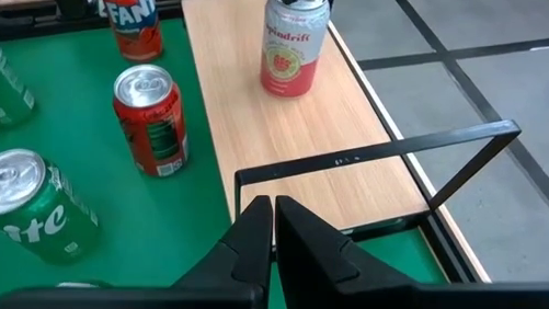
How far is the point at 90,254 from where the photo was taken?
0.349 m

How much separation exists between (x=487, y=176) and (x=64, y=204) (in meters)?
1.521

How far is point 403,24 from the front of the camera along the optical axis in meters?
1.950

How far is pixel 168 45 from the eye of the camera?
530 millimetres

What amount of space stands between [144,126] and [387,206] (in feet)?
0.814

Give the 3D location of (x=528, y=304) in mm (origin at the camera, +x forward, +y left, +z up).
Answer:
(37, -25, -15)

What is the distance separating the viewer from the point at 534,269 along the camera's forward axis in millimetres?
1240

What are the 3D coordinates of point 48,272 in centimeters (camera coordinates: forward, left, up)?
(33.5, 22.4, -11.7)

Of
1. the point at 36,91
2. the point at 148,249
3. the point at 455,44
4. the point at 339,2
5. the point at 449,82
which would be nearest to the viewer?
the point at 148,249

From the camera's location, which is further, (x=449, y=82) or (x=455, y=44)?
(x=455, y=44)

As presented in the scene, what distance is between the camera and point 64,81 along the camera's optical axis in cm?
47.5

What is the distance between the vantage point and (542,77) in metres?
1.789

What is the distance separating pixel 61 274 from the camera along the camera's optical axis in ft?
1.101

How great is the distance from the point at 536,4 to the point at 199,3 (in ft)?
7.809

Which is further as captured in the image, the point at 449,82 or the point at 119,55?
the point at 449,82

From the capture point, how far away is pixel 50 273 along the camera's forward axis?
0.335 meters

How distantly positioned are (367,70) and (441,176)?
1.988 ft

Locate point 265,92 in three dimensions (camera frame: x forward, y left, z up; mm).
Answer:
(434, 12, 75)

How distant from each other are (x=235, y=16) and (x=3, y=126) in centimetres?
33.9

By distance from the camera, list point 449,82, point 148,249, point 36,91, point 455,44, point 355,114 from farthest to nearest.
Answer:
point 455,44
point 449,82
point 36,91
point 355,114
point 148,249

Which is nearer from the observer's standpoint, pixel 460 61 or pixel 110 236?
pixel 110 236

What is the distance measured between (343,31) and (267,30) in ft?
5.446

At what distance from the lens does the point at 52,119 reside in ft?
1.435
